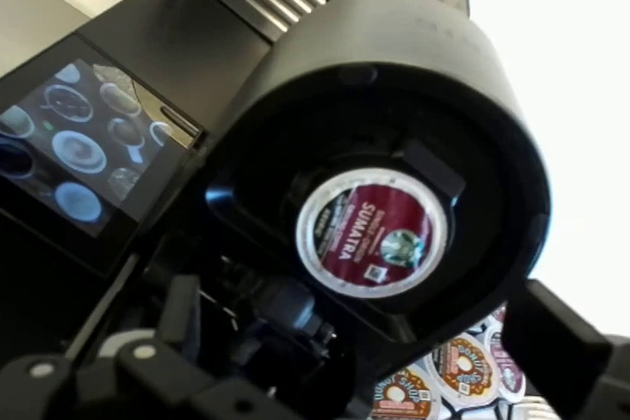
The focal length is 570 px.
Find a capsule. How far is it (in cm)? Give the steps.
Location: (372, 233)
Edge pixels: (294, 233), (448, 233)
Size in pixels = 448 - 294 = 154 px
True size: about 5.1 cm
Depth = focal length * true size / size in pixels = 570 * 5.1 / 154 = 18.9 cm
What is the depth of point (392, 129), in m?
0.188
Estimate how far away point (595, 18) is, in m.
0.410
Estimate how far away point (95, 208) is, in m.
0.220
